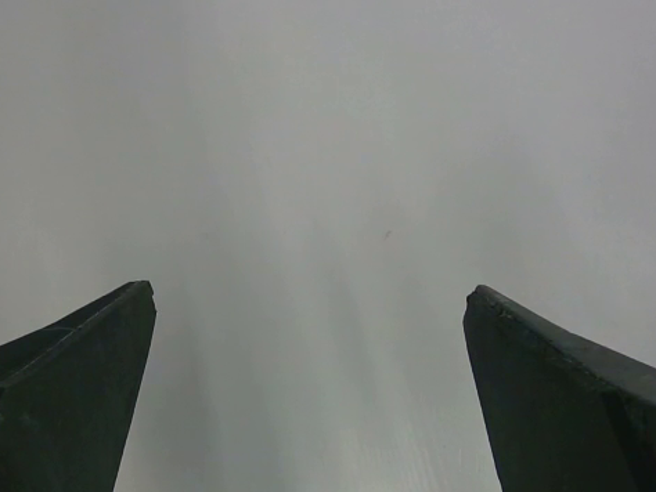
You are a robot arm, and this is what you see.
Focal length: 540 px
(1) I want to know how far the point at (x=141, y=62) is from the camera. (Unit: cm)
Solution: 40.8 cm
(2) Please report the distance between the lens and the point at (x=154, y=390). (Unit: cm)
Solution: 32.4 cm
(3) The point at (x=534, y=159) is how far from the camera? (Unit: cm)
Solution: 39.3 cm
(4) What's the straight distance from the point at (x=534, y=159) over to the point at (x=317, y=473)? (Unit: cm)
Solution: 26.0 cm
(5) Tell me the distance from the camera to the point at (x=317, y=473). (Unit: cm)
Solution: 31.3 cm
(6) Of the two, the point at (x=518, y=223) and the point at (x=377, y=434), which one is farther back?
Solution: the point at (x=518, y=223)
